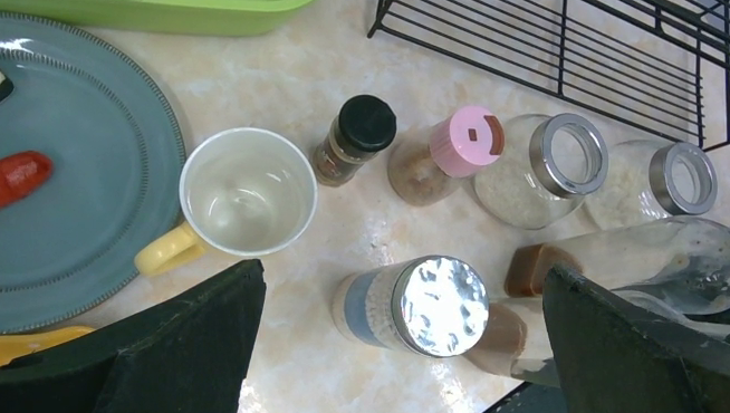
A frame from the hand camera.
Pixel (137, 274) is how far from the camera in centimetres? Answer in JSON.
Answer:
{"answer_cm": 34.8}
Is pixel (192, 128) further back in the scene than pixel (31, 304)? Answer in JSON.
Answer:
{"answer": true}
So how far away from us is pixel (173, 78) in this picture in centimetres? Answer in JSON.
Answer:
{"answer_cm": 40.1}
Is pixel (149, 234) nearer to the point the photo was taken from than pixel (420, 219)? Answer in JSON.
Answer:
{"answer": true}
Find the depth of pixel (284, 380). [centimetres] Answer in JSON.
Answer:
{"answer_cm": 37.8}
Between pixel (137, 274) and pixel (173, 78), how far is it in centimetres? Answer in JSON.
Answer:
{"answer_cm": 16.0}
